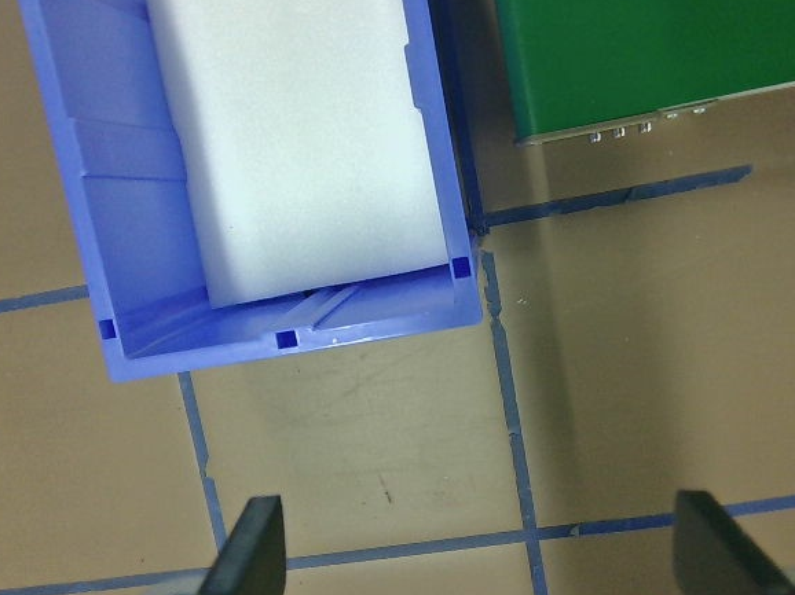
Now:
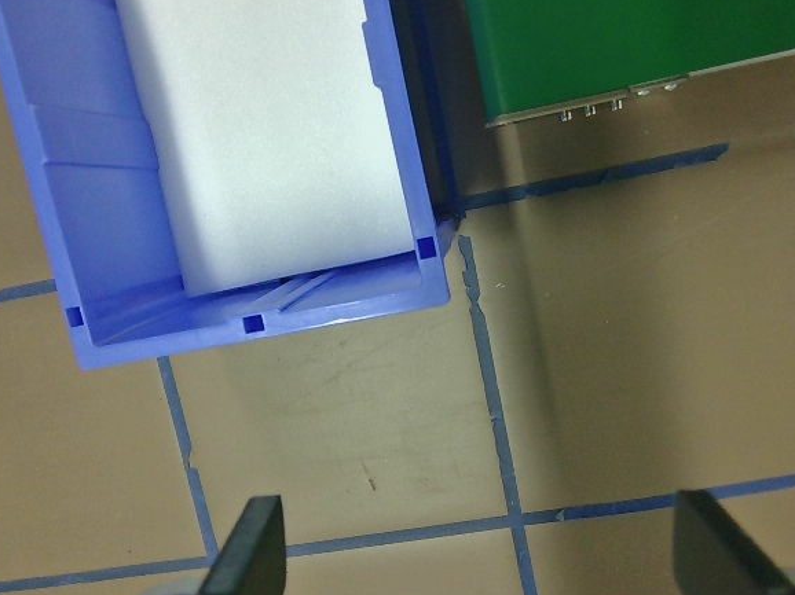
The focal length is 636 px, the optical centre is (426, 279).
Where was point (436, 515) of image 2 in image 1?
[452, 529]
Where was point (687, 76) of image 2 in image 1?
[713, 100]
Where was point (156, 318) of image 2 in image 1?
[183, 329]
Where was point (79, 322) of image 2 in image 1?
[111, 334]
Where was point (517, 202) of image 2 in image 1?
[541, 220]
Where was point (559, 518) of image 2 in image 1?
[573, 533]
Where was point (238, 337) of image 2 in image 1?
[271, 352]
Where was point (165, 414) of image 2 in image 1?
[183, 423]
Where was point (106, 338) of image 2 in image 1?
[137, 351]
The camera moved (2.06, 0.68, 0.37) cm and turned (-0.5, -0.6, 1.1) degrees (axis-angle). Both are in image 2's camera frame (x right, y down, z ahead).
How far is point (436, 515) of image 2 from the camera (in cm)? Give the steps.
In image 1: (452, 529)
Lens distortion: small
Without the rotation = (452, 529) rotated by (0.5, 0.6, -1.1) degrees = (463, 522)
Shift in x = 463 - 436 = 27 px
Pixels from centre = 463 - 426 = 37 px
Depth = (focal length × move right - pixels from centre × move ahead) / shift = (636 × 2.06 - 37 × 0.37) / 27 = (1310.16 - 13.69) / 27 = 1296.47 / 27 = 48.0 cm
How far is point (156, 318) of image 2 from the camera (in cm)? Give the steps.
In image 1: (183, 329)
Lens distortion: small
Without the rotation = (183, 329) rotated by (0.5, 0.6, -1.1) degrees = (192, 328)
Shift in x = 192 - 156 = 36 px
Pixels from centre = 192 - 426 = -234 px
Depth = (focal length × move right - pixels from centre × move ahead) / shift = (636 × 2.06 - (-234) × 0.37) / 36 = (1310.16 - (-86.58)) / 36 = 1396.74 / 36 = 38.8 cm
